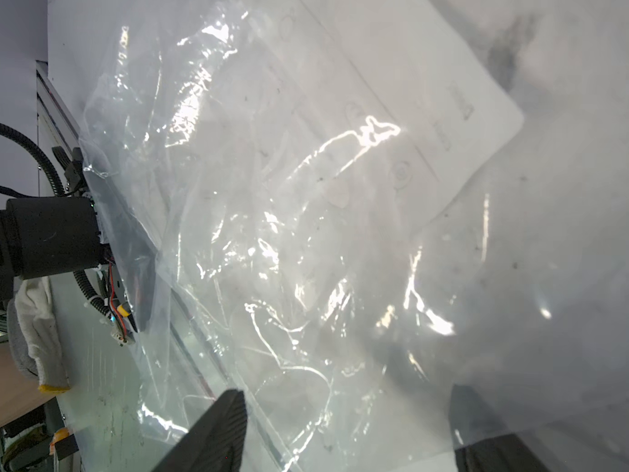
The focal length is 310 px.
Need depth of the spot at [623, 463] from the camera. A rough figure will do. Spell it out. Seventy-one millimetres.
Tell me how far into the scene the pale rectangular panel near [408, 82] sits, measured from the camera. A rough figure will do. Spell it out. Ninety-one millimetres.
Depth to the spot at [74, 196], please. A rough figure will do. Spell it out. Three hundred eight millimetres.
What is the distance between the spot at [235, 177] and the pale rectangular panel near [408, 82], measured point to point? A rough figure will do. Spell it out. Eighty-seven millimetres.
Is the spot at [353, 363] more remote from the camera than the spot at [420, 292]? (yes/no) Yes.
